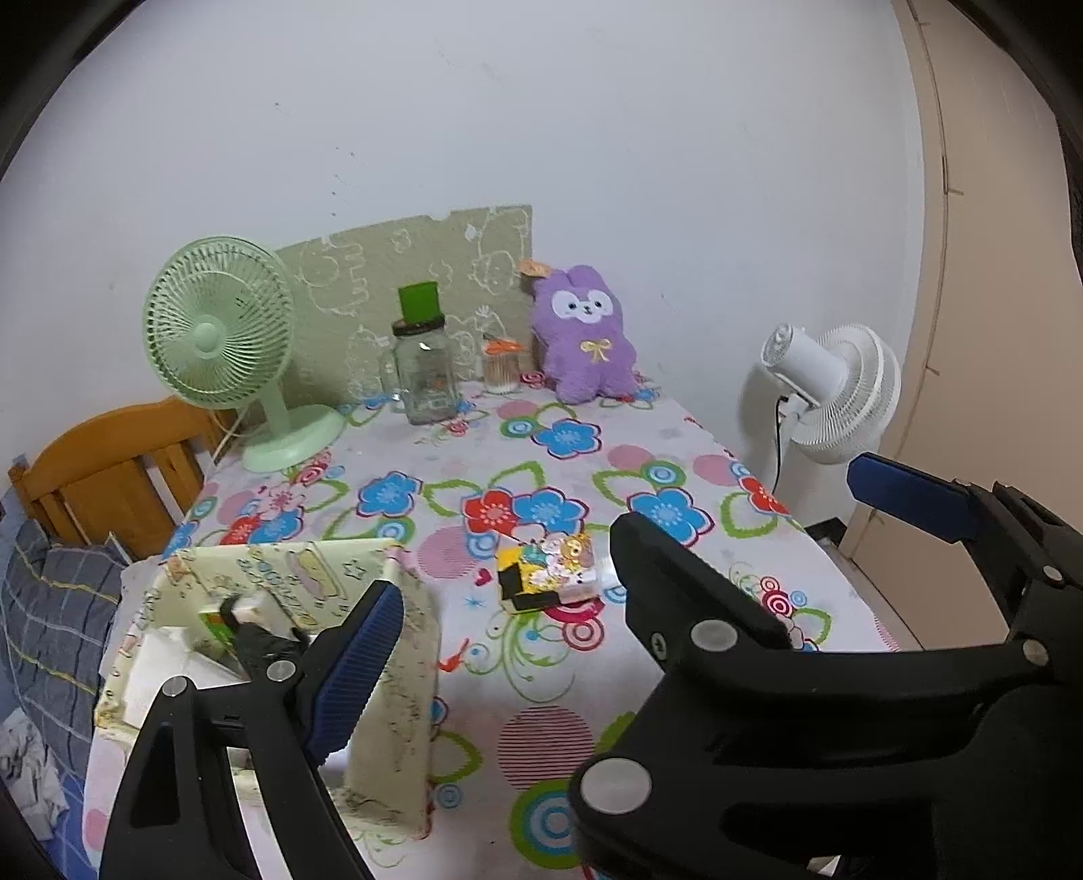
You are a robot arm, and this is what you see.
If you were moving the cream fabric box seen at (297, 576) instead, would you move it right or left, as the camera sees it, to put it dead centre?
Answer: Right.
Suppose a person claims the white floor fan seen at (832, 392) is farther from the lens than the colourful soft packet seen at (548, 573). Is that person wrong or right?
Answer: Right.
If one arm comes in from the left edge of the photo and another from the right, which arm is farther from the dark cloth seen at (260, 646), left or right?
Answer: Right.
If this image were rotated a full 360 degrees, on which side of the small orange-lidded jar seen at (501, 365) would the white floor fan seen at (832, 392) be, left or right?
Answer: Right.
Suppose the robot is aiming for the small orange-lidded jar seen at (501, 365) but is positioned above the white floor fan seen at (832, 392) by mistake. To fix this, should it move left or right?
Answer: Left.
With zero at the image's left edge, would a horizontal ruler reading at the green desk fan seen at (224, 338) exceed one at the green lid seen at (420, 301)?
Answer: No.
